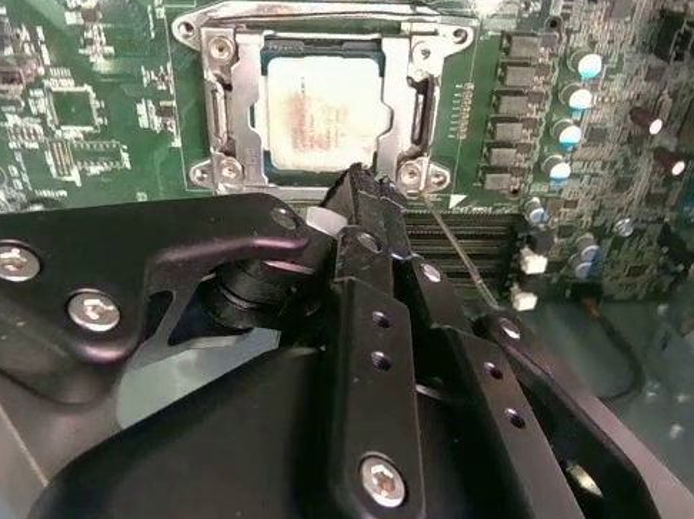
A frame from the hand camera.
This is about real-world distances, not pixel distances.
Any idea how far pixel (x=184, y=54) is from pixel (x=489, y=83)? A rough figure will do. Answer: Roughly 11cm
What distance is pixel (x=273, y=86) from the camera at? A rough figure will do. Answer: Roughly 19cm
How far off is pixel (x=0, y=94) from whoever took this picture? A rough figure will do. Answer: Roughly 20cm
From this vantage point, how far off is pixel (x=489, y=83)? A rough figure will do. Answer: Roughly 20cm
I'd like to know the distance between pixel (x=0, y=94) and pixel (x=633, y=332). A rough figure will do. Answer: Roughly 27cm
